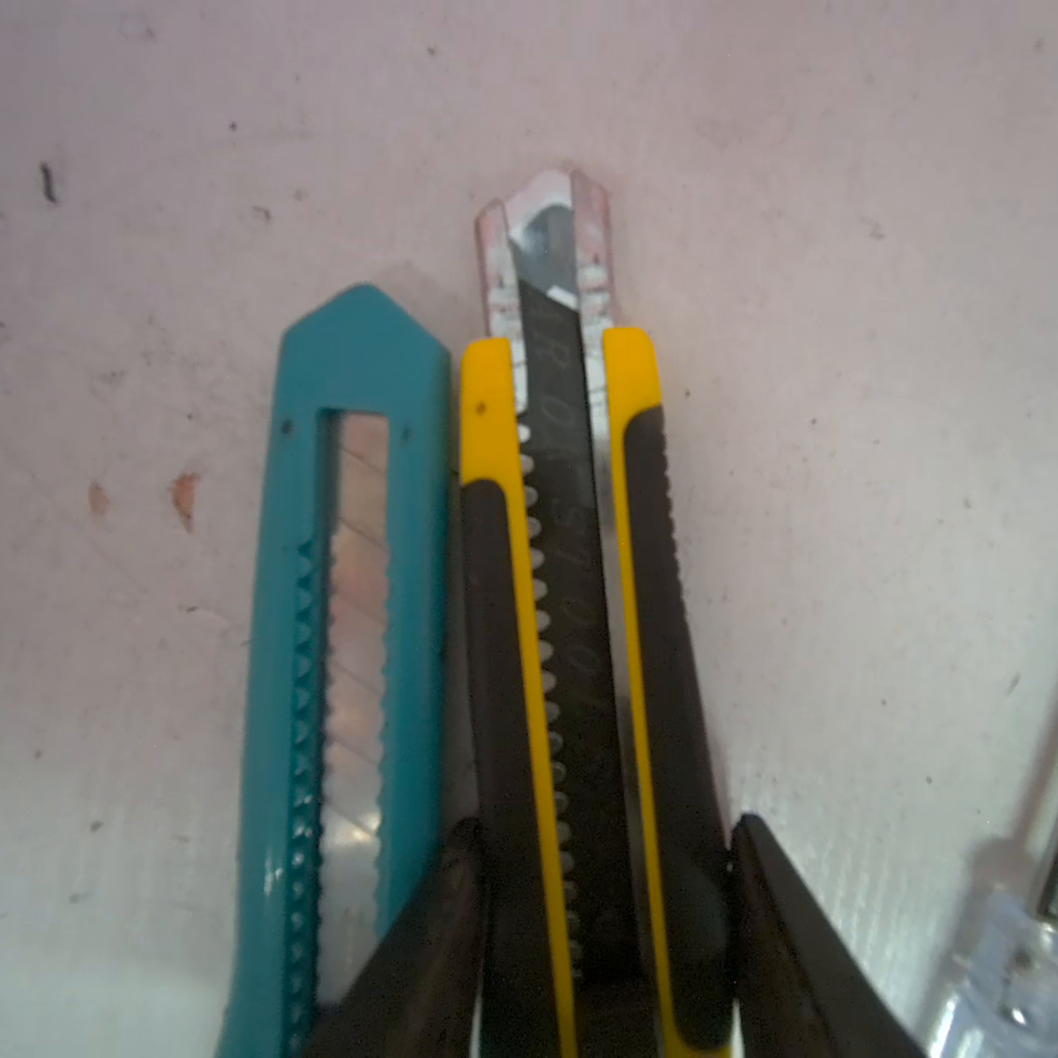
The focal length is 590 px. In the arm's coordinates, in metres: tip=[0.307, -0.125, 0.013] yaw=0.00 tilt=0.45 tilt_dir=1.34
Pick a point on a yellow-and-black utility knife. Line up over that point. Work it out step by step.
Yellow-and-black utility knife: at (575, 596)
Spot straight below the gripper: (597, 863)
Offset right in the picture ~ -0.004 m
Offset up in the picture ~ 0.041 m
Picture right, in the arm's axes = (cos(yaw), sin(yaw)) = (cos(0.00), sin(0.00)) = (1.000, 0.000)
Picture up, in the arm's axes = (-sin(yaw), cos(yaw)) = (0.000, 1.000)
Move = offset right * picture right + offset up * picture up = -0.004 * (1.000, 0.000) + 0.041 * (0.000, 1.000) = (-0.004, 0.041) m
New position = tip + move = (0.307, -0.125) + (-0.004, 0.041) = (0.303, -0.084) m
Length of the move = sqrt((-0.004)**2 + 0.041**2) = 0.041 m
Lined up already (within 0.02 m)? 0.041 >= 0.02, so no
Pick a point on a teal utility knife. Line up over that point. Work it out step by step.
Teal utility knife: at (346, 642)
Spot straight below the gripper: (597, 863)
Offset right in the picture ~ -0.038 m
Offset up in the picture ~ 0.034 m
Picture right, in the arm's axes = (cos(yaw), sin(yaw)) = (cos(0.00), sin(0.00)) = (1.000, 0.000)
Picture up, in the arm's axes = (-sin(yaw), cos(yaw)) = (0.000, 1.000)
Move = offset right * picture right + offset up * picture up = -0.038 * (1.000, 0.000) + 0.034 * (0.000, 1.000) = (-0.038, 0.034) m
New position = tip + move = (0.307, -0.125) + (-0.038, 0.034) = (0.269, -0.091) m
Length of the move = sqrt((-0.038)**2 + 0.034**2) = 0.051 m
Lined up already (within 0.02 m)? 0.051 >= 0.02, so no
